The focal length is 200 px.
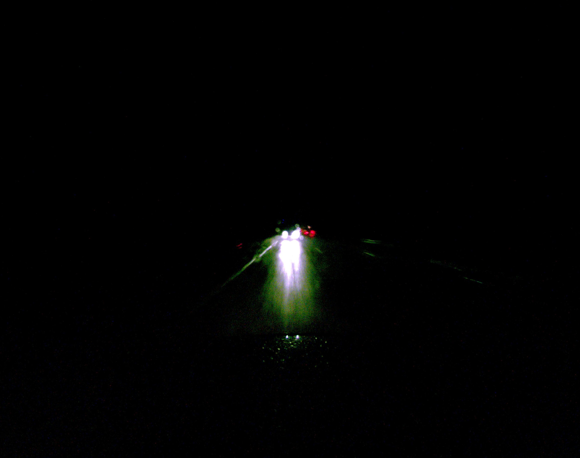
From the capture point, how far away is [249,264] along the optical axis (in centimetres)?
946

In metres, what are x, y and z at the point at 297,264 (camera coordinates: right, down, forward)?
(0.28, 1.59, 9.67)

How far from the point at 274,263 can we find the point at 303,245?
10835 millimetres

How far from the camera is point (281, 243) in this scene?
23.6 meters

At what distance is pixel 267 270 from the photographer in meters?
8.59

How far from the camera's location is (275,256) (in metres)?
12.5

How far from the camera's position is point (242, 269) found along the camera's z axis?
27.3ft

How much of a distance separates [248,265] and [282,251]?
6180mm

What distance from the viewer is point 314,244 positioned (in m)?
21.3

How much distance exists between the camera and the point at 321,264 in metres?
9.35

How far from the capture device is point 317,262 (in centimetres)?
998

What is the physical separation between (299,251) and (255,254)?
403 centimetres

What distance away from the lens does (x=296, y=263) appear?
9826 mm

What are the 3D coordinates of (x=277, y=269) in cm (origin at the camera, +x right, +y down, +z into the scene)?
(-59, 163, 859)

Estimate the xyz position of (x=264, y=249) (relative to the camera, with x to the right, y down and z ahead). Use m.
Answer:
(-1.99, 1.40, 15.22)
